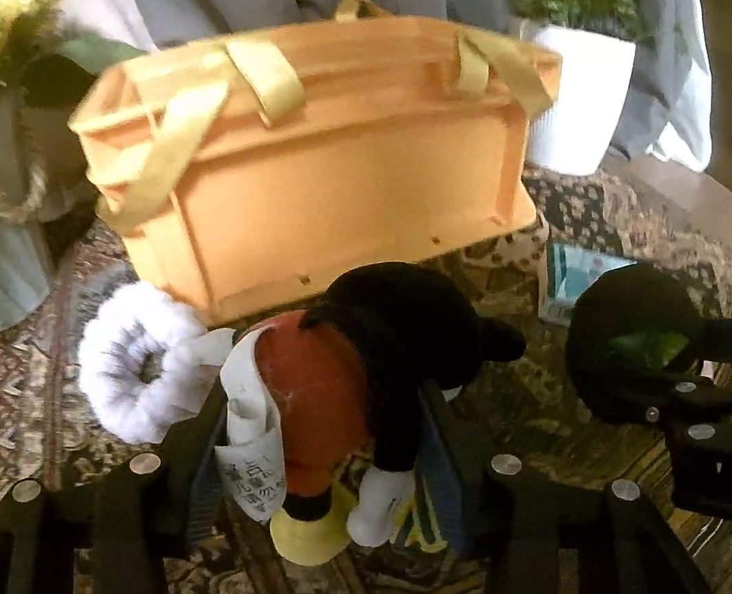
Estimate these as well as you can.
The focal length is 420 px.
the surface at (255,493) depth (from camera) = 3.5 in
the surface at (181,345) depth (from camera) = 6.7 in
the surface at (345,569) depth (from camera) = 5.9 in
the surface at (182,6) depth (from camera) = 13.1 in
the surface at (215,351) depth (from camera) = 7.0 in
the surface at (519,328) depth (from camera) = 9.7 in
